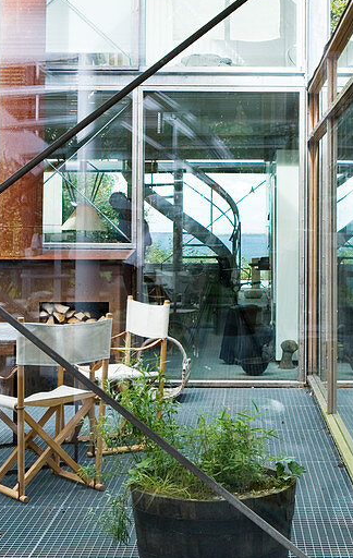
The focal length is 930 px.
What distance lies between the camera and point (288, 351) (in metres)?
2.88

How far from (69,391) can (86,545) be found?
47cm

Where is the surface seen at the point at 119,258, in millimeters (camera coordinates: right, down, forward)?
(-173, -61, 2863)

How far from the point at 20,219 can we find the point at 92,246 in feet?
0.77

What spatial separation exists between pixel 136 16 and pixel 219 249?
75 centimetres

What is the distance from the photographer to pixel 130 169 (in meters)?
2.85

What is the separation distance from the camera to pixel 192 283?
2851 mm

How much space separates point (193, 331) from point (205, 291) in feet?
0.42

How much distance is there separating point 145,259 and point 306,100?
2.30 feet

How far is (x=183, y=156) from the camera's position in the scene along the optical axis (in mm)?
2862

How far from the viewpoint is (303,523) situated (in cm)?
286

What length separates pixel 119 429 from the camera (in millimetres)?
2909

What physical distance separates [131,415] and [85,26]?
1.20 metres

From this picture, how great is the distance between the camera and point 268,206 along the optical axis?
286cm

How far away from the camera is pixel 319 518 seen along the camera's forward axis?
2863 mm

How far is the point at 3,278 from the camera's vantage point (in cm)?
289

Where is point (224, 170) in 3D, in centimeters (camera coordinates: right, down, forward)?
(15, -33, 286)

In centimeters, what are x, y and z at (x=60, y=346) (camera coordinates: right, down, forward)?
(-36, 21, 291)
